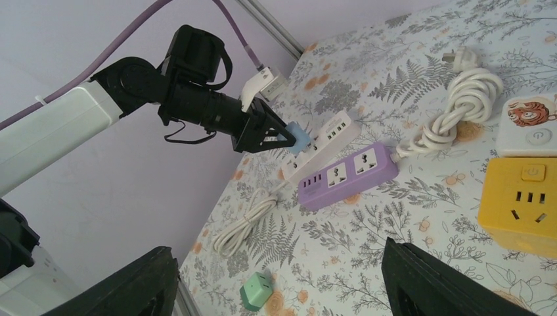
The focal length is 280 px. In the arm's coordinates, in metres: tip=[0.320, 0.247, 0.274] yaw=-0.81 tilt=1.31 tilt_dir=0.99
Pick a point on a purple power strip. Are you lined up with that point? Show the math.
Purple power strip: pixel (366, 169)
Spot straight below the gripper: below the picture
Error right in the picture ≈ -0.051 m
Error up in the picture ≈ 0.228 m
Picture right, in the arm's axes = (cos(yaw), sin(yaw)) = (cos(-0.81), sin(-0.81)) = (0.689, -0.724)
Picture up, in the arm's axes = (-sin(yaw), cos(yaw)) = (0.724, 0.689)
Move = error right × picture right + error up × picture up = -0.051 × (0.689, -0.724) + 0.228 × (0.724, 0.689) = (0.130, 0.194) m
Target = tip + move = (0.320, 0.247) + (0.130, 0.194) = (0.450, 0.441) m
Length of the move = √(0.130² + 0.194²) = 0.234 m
Lined up (within 0.02 m)? 0.234 ≥ 0.02, so no
